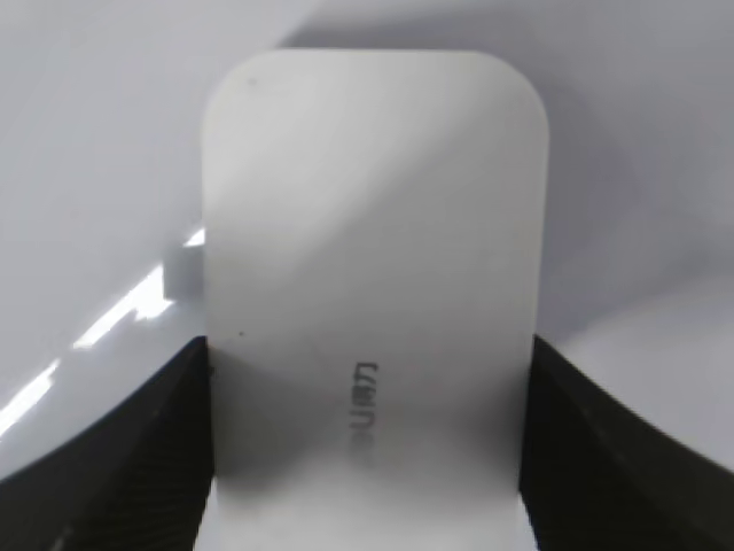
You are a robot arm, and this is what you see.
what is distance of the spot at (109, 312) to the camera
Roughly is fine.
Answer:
About 14 cm
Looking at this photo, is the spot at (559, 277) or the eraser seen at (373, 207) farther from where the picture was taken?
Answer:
The spot at (559, 277)
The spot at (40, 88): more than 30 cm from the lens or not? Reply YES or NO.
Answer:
NO
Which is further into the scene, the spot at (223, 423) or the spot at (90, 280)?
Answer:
The spot at (90, 280)
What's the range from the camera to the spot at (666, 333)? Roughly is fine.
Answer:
About 15 cm
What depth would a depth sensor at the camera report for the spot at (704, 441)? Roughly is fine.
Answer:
About 16 cm
